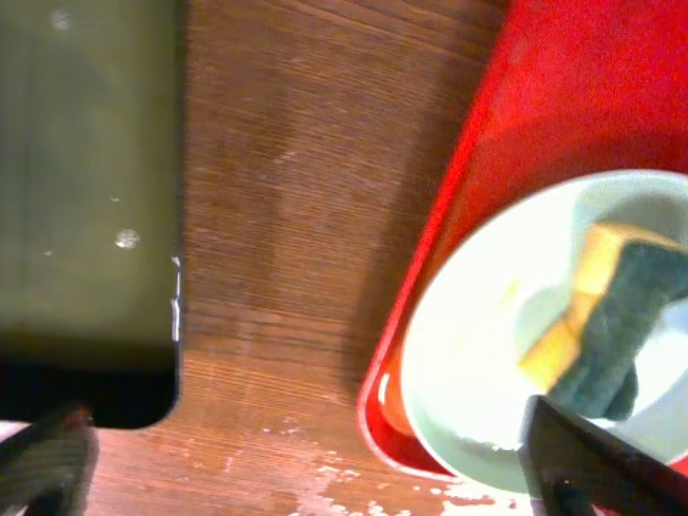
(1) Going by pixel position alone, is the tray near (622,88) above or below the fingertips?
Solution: above
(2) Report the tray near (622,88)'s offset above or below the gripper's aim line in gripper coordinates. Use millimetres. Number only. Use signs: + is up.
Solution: +51
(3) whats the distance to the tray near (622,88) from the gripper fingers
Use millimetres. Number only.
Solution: 205
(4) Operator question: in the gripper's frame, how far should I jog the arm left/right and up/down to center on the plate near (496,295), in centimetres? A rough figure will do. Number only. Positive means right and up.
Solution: +10, -5
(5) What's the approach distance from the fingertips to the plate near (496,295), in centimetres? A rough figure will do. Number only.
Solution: 13
